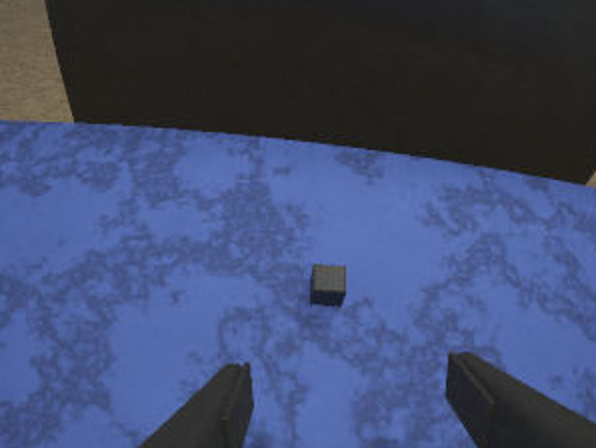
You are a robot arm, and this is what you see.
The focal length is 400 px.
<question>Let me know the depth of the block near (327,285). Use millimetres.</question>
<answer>295mm.</answer>
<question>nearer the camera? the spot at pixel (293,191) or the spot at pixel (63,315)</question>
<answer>The spot at pixel (63,315).</answer>
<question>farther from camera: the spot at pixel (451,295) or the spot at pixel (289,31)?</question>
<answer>The spot at pixel (289,31).</answer>
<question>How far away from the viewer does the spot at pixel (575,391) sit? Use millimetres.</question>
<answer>270mm.</answer>
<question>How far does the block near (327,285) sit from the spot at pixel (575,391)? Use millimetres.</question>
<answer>239mm.</answer>
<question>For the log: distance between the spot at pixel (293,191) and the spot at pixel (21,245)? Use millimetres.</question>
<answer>266mm.</answer>
